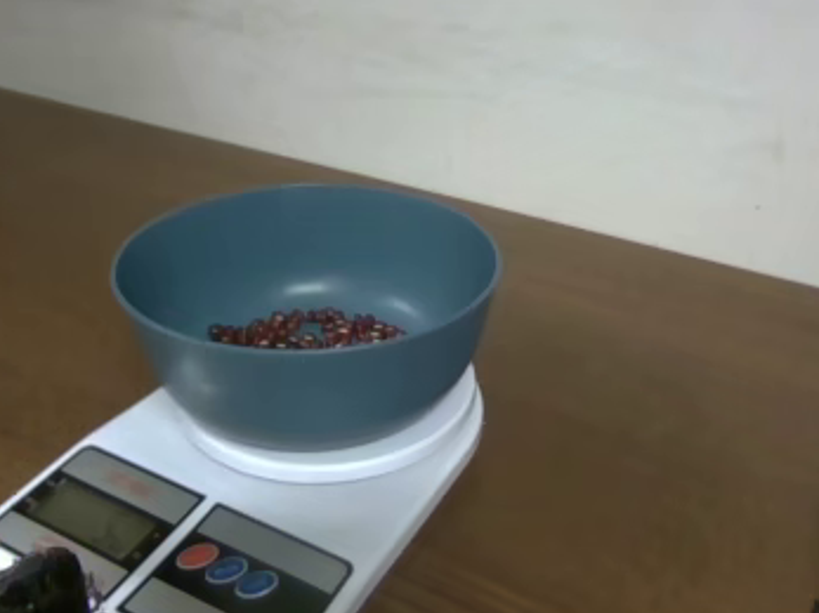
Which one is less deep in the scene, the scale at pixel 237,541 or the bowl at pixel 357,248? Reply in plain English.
In the comparison between the scale at pixel 237,541 and the bowl at pixel 357,248, the closer to the camera is the scale.

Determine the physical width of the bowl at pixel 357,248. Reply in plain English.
The real width of the bowl at pixel 357,248 is roughly 135 mm.

